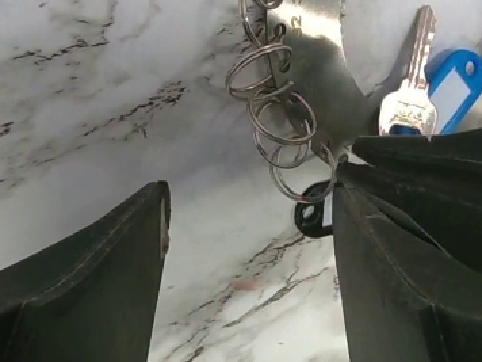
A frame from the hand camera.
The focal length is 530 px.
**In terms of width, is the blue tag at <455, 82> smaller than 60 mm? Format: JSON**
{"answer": true}

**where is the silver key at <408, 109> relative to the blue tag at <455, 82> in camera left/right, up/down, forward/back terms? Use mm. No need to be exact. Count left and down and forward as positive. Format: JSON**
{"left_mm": 21, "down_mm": 11, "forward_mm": -11}

